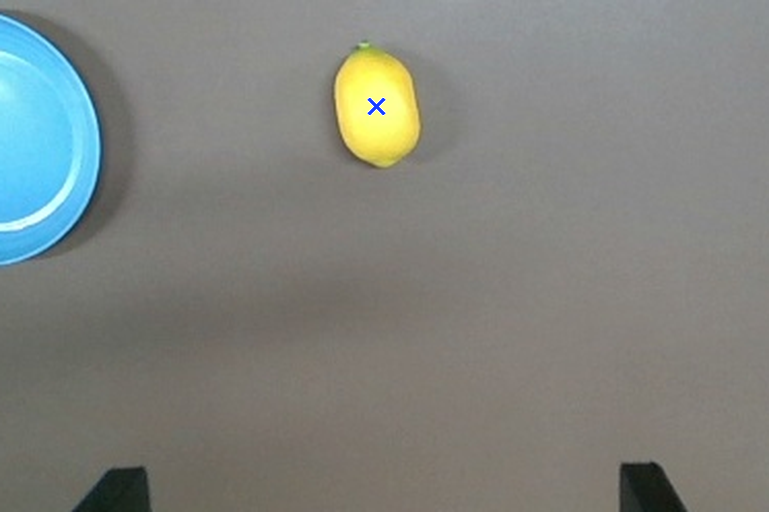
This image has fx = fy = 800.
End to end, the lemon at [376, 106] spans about 9.0 centimeters.
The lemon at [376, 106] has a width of 6.0 centimeters.
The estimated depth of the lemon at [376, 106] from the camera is 56.7 centimeters.
